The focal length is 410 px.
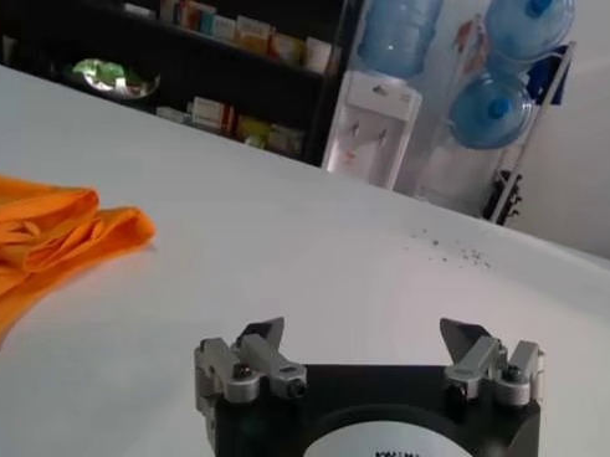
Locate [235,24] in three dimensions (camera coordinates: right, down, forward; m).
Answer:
(-0.284, -0.847, 1.743)

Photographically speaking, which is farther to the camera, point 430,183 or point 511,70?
point 430,183

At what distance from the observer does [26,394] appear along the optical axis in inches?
9.04

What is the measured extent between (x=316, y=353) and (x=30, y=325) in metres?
0.18

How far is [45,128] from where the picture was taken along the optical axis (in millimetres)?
563

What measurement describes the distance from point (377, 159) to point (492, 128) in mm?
432

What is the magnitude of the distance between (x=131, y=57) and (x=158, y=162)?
1.73m

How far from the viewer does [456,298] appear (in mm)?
412

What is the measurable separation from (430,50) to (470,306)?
1.50 metres

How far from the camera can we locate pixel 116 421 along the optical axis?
225 mm

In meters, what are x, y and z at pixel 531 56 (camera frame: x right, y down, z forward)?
(0.747, -0.569, 1.292)

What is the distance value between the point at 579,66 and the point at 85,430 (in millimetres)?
1963

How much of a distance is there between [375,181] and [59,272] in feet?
4.58

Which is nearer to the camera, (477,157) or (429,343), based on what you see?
(429,343)

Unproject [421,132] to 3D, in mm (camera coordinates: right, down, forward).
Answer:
(521, -427, 1790)

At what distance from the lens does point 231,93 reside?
194.2 cm

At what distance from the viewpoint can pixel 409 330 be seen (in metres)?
0.35

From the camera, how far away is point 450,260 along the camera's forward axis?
489 mm

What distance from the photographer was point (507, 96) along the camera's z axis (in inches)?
52.97

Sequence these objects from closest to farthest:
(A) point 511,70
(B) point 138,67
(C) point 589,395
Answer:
(C) point 589,395
(A) point 511,70
(B) point 138,67

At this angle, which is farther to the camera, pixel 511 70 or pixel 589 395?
pixel 511 70

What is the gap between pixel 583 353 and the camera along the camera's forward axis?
0.37m

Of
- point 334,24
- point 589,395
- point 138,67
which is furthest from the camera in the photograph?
point 138,67
